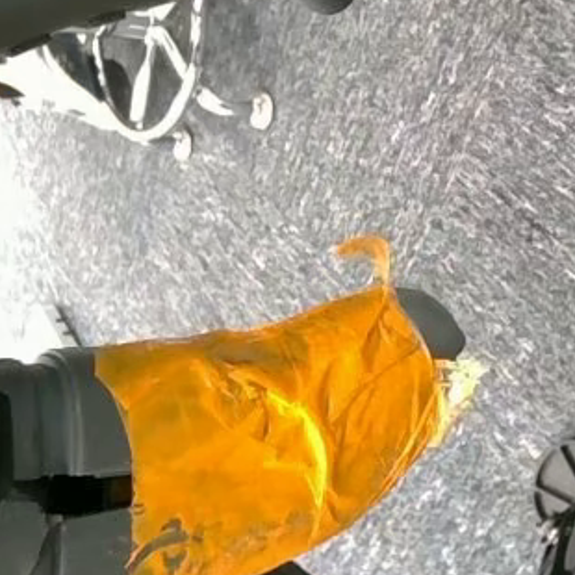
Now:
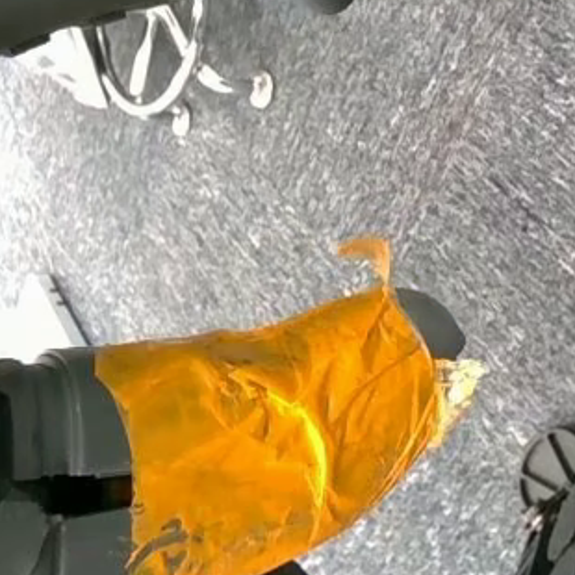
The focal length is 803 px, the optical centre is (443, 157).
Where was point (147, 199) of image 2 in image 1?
[151, 225]
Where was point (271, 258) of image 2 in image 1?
[276, 279]
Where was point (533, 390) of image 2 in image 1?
[544, 402]
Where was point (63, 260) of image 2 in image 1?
[69, 290]
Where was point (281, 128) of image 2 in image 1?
[282, 149]
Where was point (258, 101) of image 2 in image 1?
[259, 122]
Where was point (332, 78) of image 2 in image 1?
[332, 97]
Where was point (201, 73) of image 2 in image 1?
[200, 96]
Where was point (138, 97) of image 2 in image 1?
[138, 123]
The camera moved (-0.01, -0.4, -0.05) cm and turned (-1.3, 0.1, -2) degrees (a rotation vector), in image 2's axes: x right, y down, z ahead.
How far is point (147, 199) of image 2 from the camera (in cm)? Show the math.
In image 1: (151, 225)
Lens distortion: small
Corrected for the turn = (151, 225) rotated by (1.3, -0.1, 2) degrees = (148, 196)
Disparity in y = 196 − 199 = -3 px, too small to triangulate
Depth ≈ 106.8 cm
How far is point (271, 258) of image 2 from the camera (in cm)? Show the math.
In image 1: (276, 279)
Lens distortion: small
Corrected for the turn = (276, 279) rotated by (1.3, -0.1, 2) degrees = (271, 255)
Disparity in y = 255 − 258 = -3 px, too small to triangulate
Depth ≈ 88.3 cm
